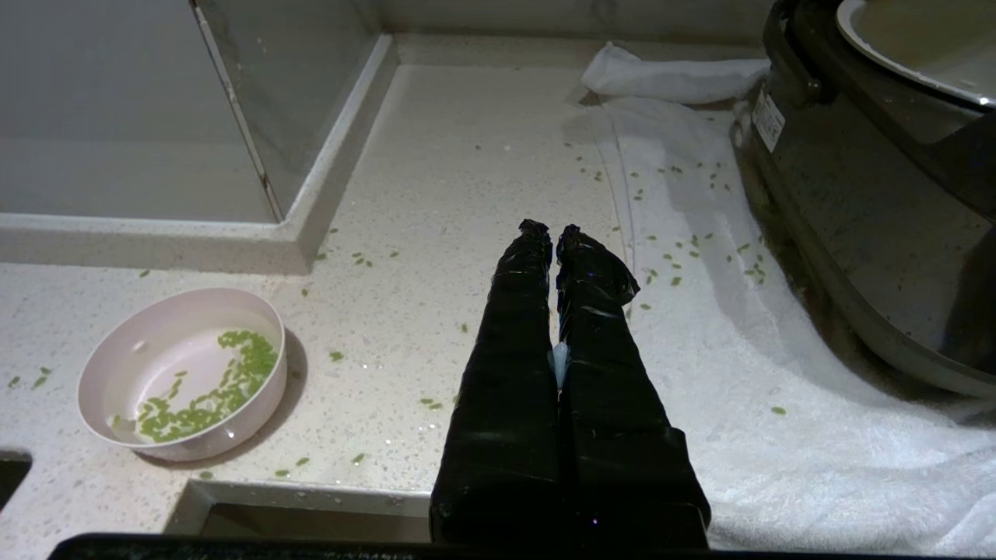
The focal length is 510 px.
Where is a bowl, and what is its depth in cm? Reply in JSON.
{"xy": [184, 358], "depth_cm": 34.8}
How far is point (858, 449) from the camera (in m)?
0.327
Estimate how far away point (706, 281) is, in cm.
42.8
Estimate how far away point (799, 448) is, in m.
0.327
